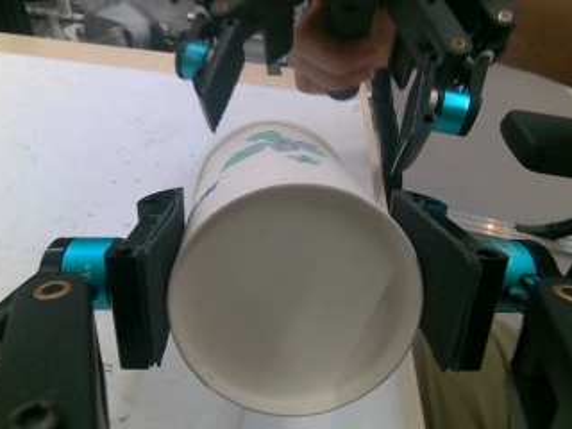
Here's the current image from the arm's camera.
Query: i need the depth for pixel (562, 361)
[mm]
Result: 59mm
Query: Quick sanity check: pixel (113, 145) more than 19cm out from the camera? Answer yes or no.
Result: yes
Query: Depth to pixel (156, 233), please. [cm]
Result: 8.0cm
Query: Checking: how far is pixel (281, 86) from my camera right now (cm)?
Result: 51.1cm
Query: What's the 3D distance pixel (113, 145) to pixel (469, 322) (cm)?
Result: 35.5cm
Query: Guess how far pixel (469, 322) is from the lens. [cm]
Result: 7.5cm
